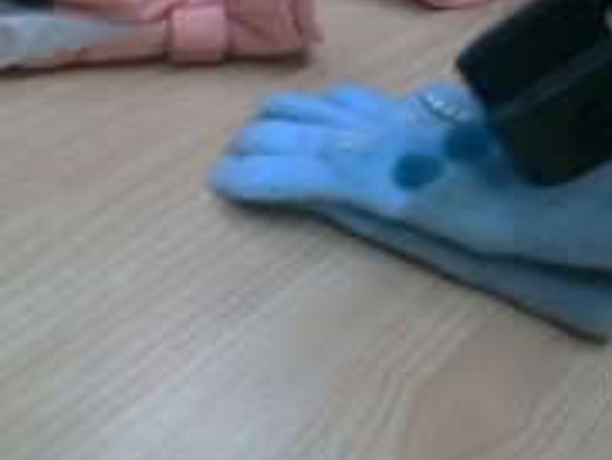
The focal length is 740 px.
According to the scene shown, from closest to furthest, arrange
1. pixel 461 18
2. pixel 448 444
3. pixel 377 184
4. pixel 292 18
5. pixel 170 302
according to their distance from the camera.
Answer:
pixel 448 444, pixel 170 302, pixel 377 184, pixel 292 18, pixel 461 18

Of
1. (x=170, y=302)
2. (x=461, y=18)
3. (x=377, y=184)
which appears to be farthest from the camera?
(x=461, y=18)

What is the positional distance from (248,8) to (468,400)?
0.177 metres

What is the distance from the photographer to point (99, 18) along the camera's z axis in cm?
27.6

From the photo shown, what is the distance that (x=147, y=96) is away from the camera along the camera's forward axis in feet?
0.911

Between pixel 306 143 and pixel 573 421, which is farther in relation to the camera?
pixel 306 143

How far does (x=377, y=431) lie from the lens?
16.2 cm

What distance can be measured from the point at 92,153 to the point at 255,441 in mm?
127

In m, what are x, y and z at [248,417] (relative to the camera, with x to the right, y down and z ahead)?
(-0.013, 0.041, 0.161)

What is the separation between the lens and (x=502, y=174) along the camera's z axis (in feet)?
0.667

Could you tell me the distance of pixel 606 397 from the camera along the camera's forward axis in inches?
7.08

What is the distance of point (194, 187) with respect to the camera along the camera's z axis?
0.231m

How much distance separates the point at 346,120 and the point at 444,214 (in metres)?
0.053

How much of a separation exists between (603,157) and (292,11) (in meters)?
0.143

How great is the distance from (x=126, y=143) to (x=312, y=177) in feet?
0.242

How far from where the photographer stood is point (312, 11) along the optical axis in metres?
0.287

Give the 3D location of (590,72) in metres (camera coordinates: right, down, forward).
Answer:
(0.062, -0.035, 0.174)

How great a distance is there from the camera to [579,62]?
0.180 metres

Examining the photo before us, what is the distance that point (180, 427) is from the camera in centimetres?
15.6

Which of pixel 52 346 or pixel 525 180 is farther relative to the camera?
pixel 525 180

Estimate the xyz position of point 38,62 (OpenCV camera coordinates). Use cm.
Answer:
(-10.5, -6.6, 27.7)

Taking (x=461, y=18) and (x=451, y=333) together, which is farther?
(x=461, y=18)
